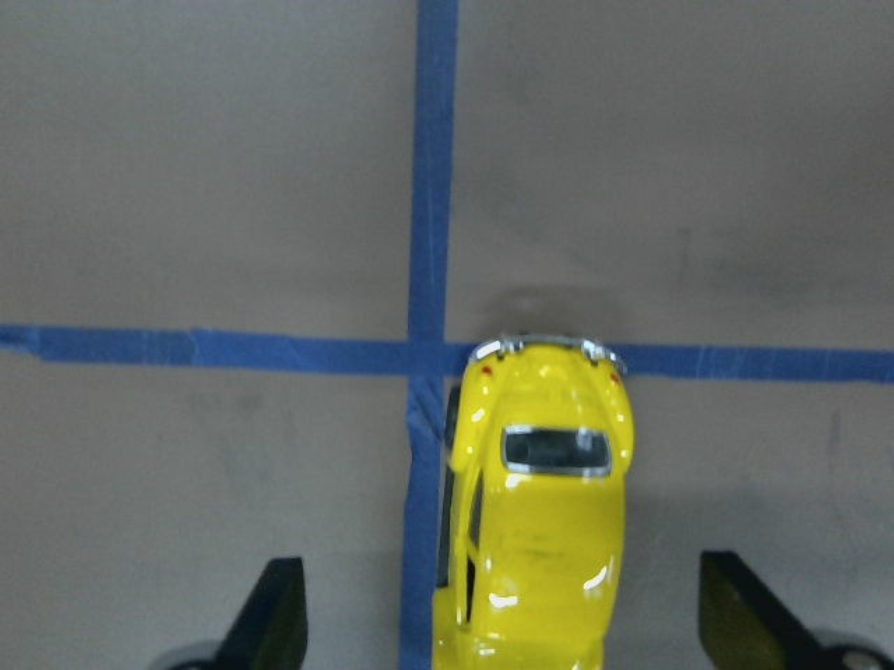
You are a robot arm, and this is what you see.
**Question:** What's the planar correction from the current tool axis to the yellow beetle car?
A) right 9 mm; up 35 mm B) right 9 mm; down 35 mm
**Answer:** A) right 9 mm; up 35 mm

